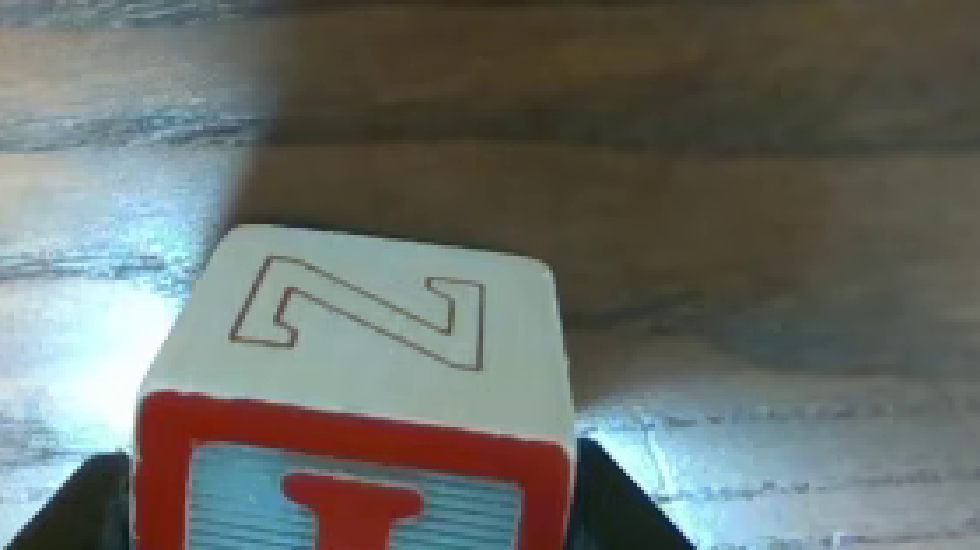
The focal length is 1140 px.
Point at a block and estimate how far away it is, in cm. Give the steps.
Position in the image: (351, 495)
Endpoints: (138, 483), (568, 504)
Apparent size = √((568 − 138)² + (504 − 483)²) = 431 px
True size ≈ 2.9 cm
Distance = focal length × true size ÷ apparent size = 1140 × 2.9 ÷ 431 = 7.7 cm
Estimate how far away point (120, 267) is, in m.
0.11
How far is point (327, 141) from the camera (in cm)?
10.3
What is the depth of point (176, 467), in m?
0.08
